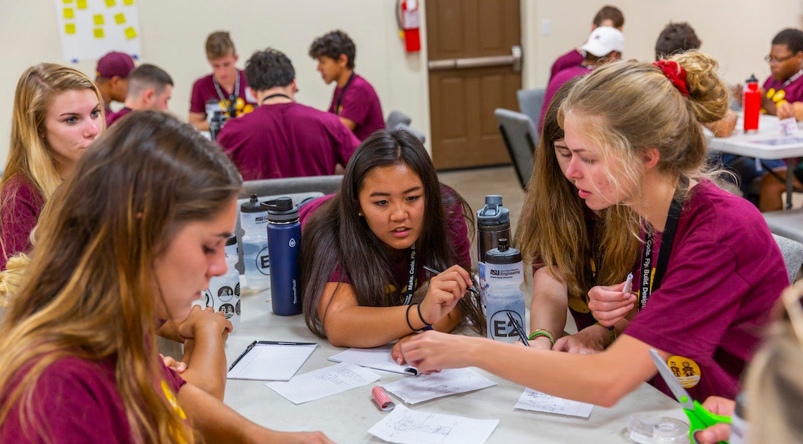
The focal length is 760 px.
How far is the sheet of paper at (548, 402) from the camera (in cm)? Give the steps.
Edges: (518, 398), (593, 408)
Actual span: about 15.0 cm
Apparent span = sqrt((593 - 518)^2 + (408 - 398)^2) = 76 px
Depth = focal length * actual span / apparent span = 760 * 15.0 / 76 = 150.0 cm
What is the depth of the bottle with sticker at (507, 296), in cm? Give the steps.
Edges: (502, 238), (507, 342)
Actual span: about 25.5 cm
Apparent span = sqrt((507 - 502)^2 + (342 - 238)^2) = 104 px
Depth = focal length * actual span / apparent span = 760 * 25.5 / 104 = 186.3 cm
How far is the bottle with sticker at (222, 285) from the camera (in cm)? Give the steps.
Edges: (232, 234), (232, 332)
Actual span: about 26.0 cm
Apparent span = 332 - 234 = 98 px
Depth = focal length * actual span / apparent span = 760 * 26.0 / 98 = 201.6 cm
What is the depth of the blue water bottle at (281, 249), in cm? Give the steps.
Edges: (284, 196), (284, 315)
Actual span: about 32.9 cm
Apparent span = 315 - 196 = 119 px
Depth = focal length * actual span / apparent span = 760 * 32.9 / 119 = 210.1 cm
